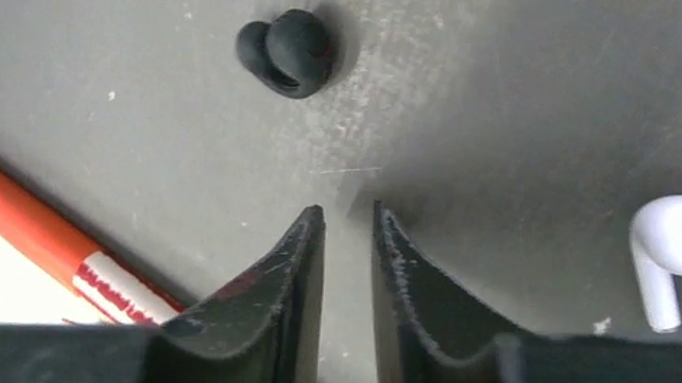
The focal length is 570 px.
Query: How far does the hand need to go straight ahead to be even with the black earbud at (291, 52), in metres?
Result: 0.023 m
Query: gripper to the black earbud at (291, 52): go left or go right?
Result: left
